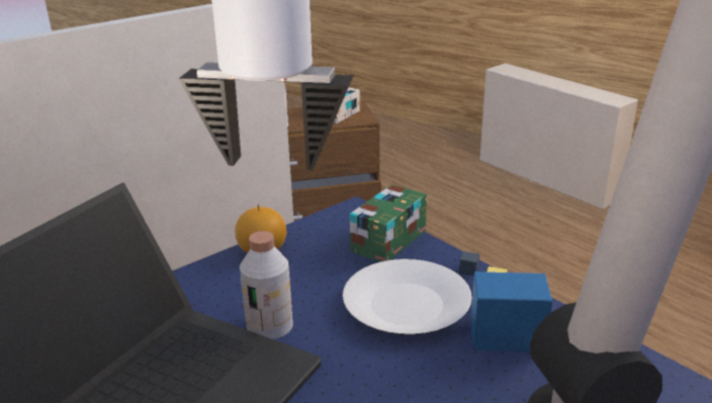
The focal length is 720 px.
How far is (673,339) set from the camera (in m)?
2.293

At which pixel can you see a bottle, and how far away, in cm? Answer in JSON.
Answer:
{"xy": [266, 288], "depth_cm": 89.0}

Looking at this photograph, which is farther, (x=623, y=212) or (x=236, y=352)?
(x=236, y=352)

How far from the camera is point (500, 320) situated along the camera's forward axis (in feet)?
2.864

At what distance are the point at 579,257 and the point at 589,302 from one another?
85.66 inches

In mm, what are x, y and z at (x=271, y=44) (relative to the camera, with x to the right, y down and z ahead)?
(-53, -100, 457)

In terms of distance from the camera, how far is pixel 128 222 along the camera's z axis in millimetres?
922

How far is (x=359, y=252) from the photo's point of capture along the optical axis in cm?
110.3

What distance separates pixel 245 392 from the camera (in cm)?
82.4

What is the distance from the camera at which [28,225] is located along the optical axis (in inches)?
44.97

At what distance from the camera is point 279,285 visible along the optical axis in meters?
0.897

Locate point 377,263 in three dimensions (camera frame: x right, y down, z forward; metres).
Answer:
(0.032, 0.091, 1.045)

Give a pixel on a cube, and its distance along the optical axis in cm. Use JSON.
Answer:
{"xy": [469, 263], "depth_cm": 104.1}

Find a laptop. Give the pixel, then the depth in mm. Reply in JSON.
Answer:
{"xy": [102, 348], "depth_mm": 856}

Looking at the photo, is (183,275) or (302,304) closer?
(302,304)

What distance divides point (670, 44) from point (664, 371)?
45.0 centimetres

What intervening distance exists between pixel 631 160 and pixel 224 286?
2.042ft

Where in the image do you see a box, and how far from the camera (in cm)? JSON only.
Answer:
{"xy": [387, 223], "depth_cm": 105.5}

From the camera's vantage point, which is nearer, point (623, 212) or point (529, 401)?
point (623, 212)

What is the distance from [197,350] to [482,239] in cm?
211.4

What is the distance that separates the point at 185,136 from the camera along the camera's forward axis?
1271 mm
